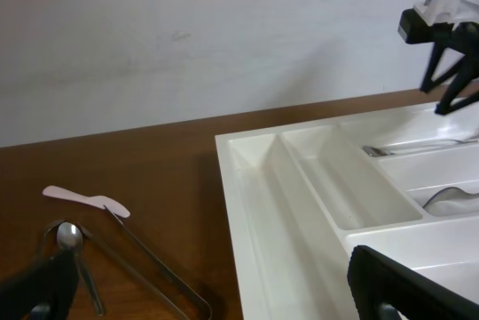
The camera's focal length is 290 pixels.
Aligning the TCP with the big silver metal spoon at (68, 234) requires a shift to the left.
The depth of the big silver metal spoon at (68, 234) is 34.3 centimetres.
